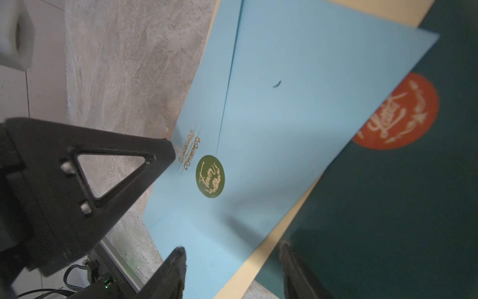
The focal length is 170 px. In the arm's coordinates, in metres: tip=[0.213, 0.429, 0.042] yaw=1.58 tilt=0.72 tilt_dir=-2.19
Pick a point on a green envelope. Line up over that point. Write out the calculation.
Green envelope: pixel (388, 219)
Where the gripper would land: (254, 235)
Gap right in the image ≈ 0.068 m
Gap up in the image ≈ 0.025 m
Image right, in the arm's axes = (cos(yaw), sin(yaw)) = (cos(1.58), sin(1.58)) = (-0.009, 1.000)
Image up, in the arm's axes = (-sin(yaw), cos(yaw)) = (-1.000, -0.009)
Move = gap right × image right + gap up × image up = 0.068 × (-0.009, 1.000) + 0.025 × (-1.000, -0.009) = (-0.026, 0.068) m
New position = tip + move = (0.213, 0.429) + (-0.026, 0.068) = (0.187, 0.497) m
Length of the move = √((-0.026)² + 0.068²) = 0.073 m
Lined up before moving (within 0.02 m)? 0.073 ≥ 0.02, so no
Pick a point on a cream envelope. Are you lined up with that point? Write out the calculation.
Cream envelope: pixel (248, 269)
Where the gripper would land: (254, 235)
Gap right in the image ≈ -0.005 m
Gap up in the image ≈ -0.026 m
Image right, in the arm's axes = (cos(yaw), sin(yaw)) = (cos(1.58), sin(1.58)) = (-0.009, 1.000)
Image up, in the arm's axes = (-sin(yaw), cos(yaw)) = (-1.000, -0.009)
Move = gap right × image right + gap up × image up = -0.005 × (-0.009, 1.000) + (-0.026) × (-1.000, -0.009) = (0.026, -0.005) m
New position = tip + move = (0.213, 0.429) + (0.026, -0.005) = (0.239, 0.424) m
Length of the move = √(0.026² + (-0.005)²) = 0.026 m
Lined up (within 0.02 m)? 0.026 ≥ 0.02, so no
